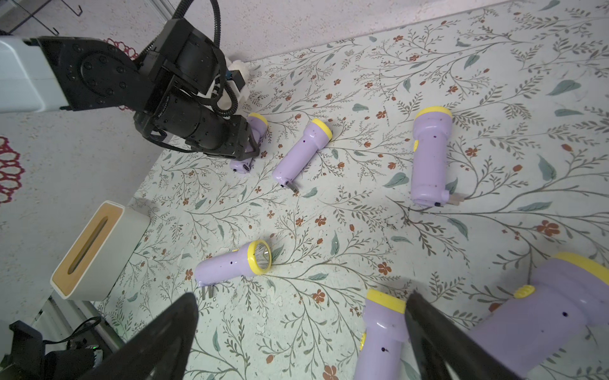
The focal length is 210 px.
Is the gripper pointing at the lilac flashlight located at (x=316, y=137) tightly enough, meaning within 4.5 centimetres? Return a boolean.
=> true
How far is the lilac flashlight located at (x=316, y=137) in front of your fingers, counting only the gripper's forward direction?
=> about 29.2 centimetres
